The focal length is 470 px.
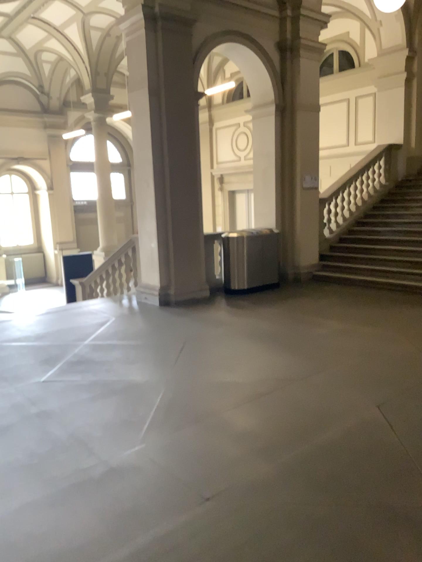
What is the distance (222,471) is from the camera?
271 centimetres

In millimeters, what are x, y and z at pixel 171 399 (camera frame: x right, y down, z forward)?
(-304, 984, 3715)

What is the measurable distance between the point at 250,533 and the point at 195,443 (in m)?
0.89

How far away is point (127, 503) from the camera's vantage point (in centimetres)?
245

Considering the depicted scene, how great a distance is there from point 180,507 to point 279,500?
510mm

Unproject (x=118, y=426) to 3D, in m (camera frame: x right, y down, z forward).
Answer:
(-0.64, 1.06, 3.31)

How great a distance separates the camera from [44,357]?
4.78 m

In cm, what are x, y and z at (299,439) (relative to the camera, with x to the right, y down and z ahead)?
(57, 106, 305)

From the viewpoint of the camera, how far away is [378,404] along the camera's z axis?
3.49 m

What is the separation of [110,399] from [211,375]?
926mm

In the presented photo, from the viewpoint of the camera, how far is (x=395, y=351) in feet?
15.0

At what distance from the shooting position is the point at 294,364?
14.3ft

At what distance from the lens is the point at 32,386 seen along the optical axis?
4.07 meters

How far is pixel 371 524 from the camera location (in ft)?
7.32

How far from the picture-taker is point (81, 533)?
7.33ft

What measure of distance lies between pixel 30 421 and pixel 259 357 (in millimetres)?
2146
